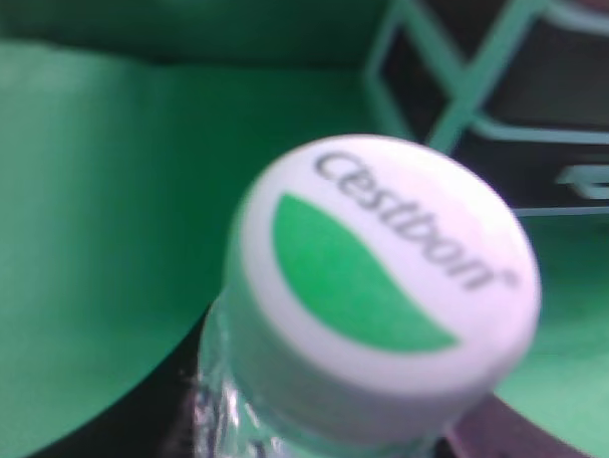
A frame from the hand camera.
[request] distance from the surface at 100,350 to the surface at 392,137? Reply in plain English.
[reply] Measured point to point, the surface at 100,350 and the surface at 392,137 are 34.2 centimetres apart.
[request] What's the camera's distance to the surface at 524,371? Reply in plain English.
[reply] The camera is separated from the surface at 524,371 by 37.5 centimetres.
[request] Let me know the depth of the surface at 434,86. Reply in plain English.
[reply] Seen from the camera, the surface at 434,86 lies at a depth of 43.4 centimetres.
